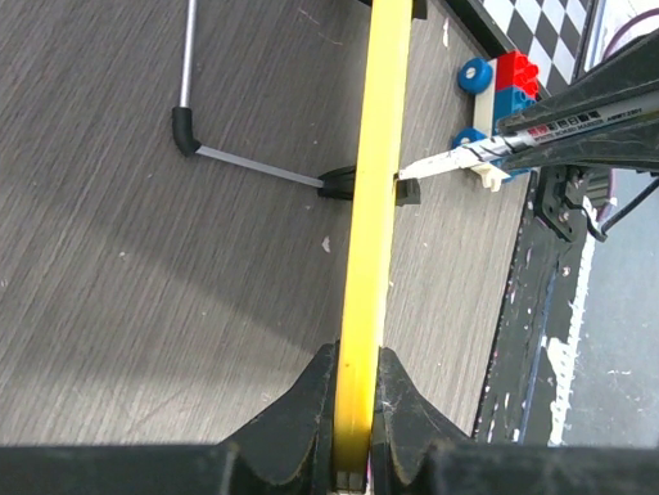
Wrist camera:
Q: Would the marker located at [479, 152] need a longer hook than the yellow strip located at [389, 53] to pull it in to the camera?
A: yes
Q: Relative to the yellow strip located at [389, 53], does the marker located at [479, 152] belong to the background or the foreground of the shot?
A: the background
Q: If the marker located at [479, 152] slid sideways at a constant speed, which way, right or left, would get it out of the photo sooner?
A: right
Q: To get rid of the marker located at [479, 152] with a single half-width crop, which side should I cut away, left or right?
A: right
